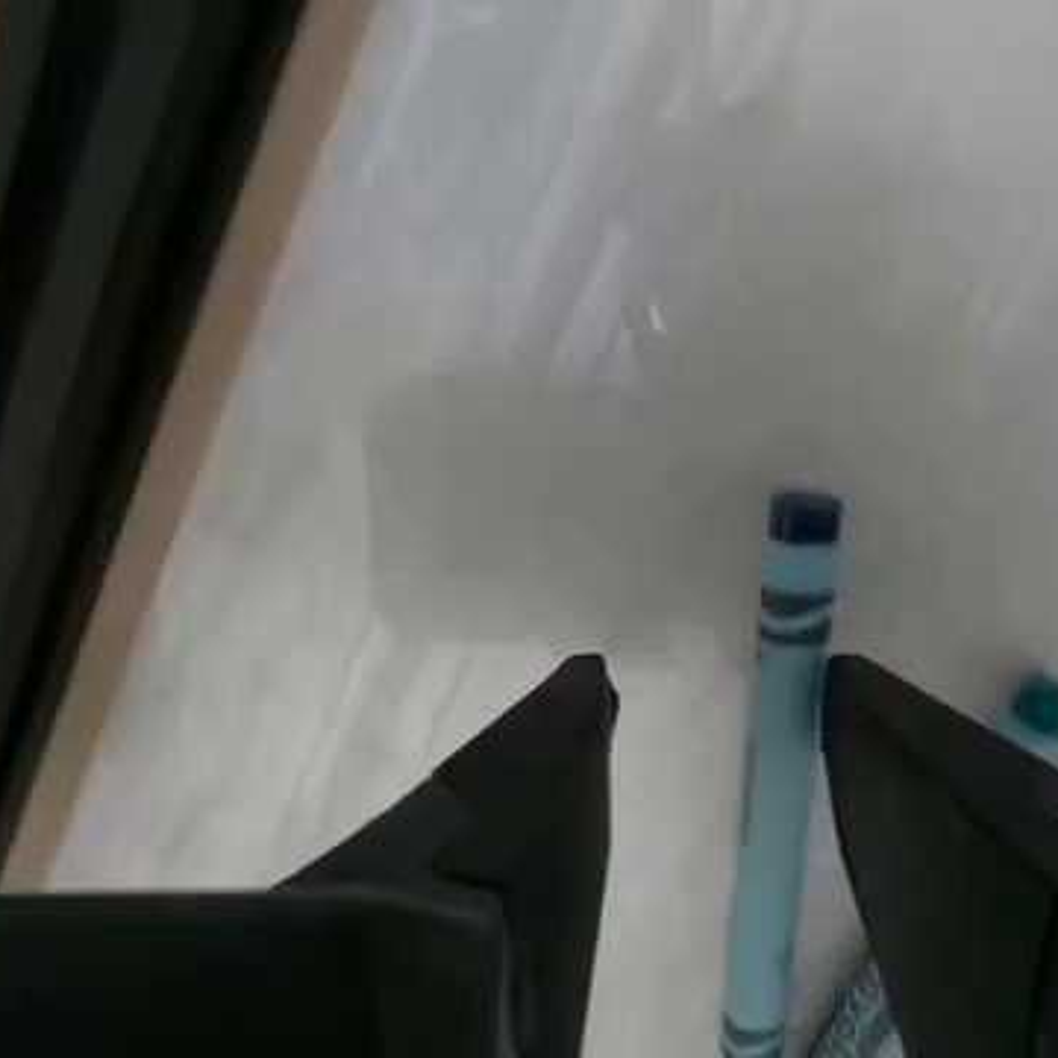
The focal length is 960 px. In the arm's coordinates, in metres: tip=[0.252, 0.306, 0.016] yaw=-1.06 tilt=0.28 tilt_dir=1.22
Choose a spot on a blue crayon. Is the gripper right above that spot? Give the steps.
Blue crayon: pixel (783, 771)
Where the gripper would land: (726, 673)
Offset right in the picture ≈ 0.008 m
Offset up in the picture ≈ -0.011 m
Picture right, in the arm's axes = (cos(yaw), sin(yaw)) = (cos(-1.06), sin(-1.06)) = (0.489, -0.872)
Picture up, in the arm's axes = (-sin(yaw), cos(yaw)) = (0.872, 0.489)
Move = offset right × picture right + offset up × picture up = 0.008 × (0.489, -0.872) + (-0.011) × (0.872, 0.489) = (-0.006, -0.012) m
New position = tip + move = (0.252, 0.306) + (-0.006, -0.012) = (0.246, 0.294) m
Length of the move = √((-0.006)² + (-0.012)²) = 0.013 m
Lined up (within 0.02 m)? 0.013 < 0.02, so yes
